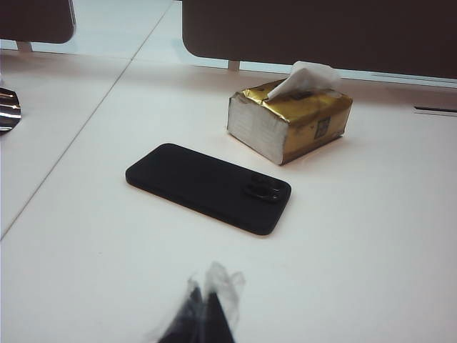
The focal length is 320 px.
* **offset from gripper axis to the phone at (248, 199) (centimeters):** right 2.0 / down 9.6
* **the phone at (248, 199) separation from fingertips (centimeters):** 21.9
